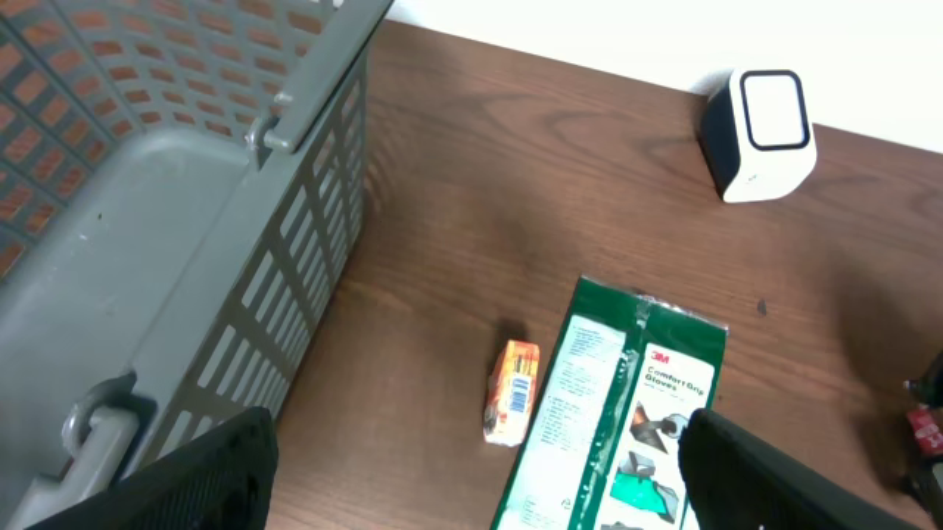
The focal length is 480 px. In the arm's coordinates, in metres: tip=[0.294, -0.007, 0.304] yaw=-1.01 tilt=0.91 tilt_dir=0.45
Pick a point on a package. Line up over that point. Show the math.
Package: at (512, 382)
Spot straight below the gripper: (416, 476)
Gap right in the picture: about 0.067 m
Gap up in the picture: about 0.065 m
Picture right, in the arm's axes = (cos(yaw), sin(yaw)) = (cos(-1.01), sin(-1.01)) = (0.532, -0.847)
Picture up, in the arm's axes = (-sin(yaw), cos(yaw)) = (0.847, 0.532)
Move = gap right * picture right + gap up * picture up = 0.067 * (0.532, -0.847) + 0.065 * (0.847, 0.532) = (0.091, -0.022) m
Target = tip + move = (0.294, -0.007) + (0.091, -0.022) = (0.385, -0.029) m
Length of the move = sqrt(0.091^2 + (-0.022)^2) = 0.094 m
Lined up before the move (within 0.02 m)? 0.094 >= 0.02, so no
